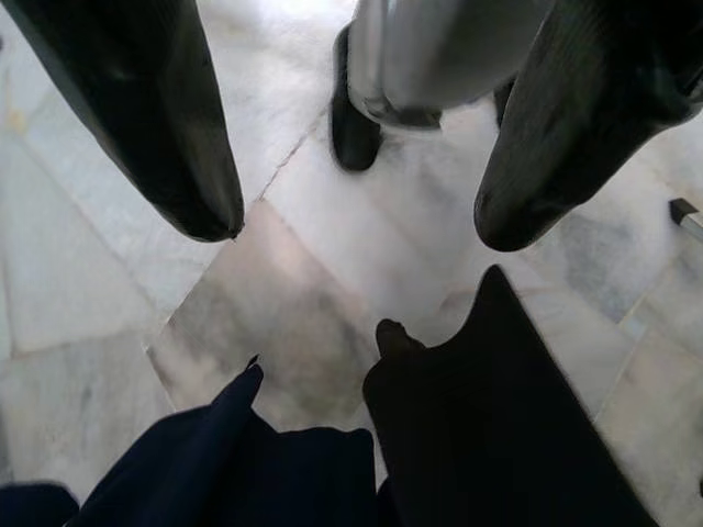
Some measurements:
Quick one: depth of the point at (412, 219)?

It's roughly 62.6 cm from the lens.

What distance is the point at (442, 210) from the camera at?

Close to 62.6 cm.

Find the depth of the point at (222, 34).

58.1 cm, roughly.

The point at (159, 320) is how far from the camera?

It's 62.6 cm away.

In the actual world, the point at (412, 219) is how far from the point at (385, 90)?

Close to 36.5 cm.

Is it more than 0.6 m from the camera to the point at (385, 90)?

No

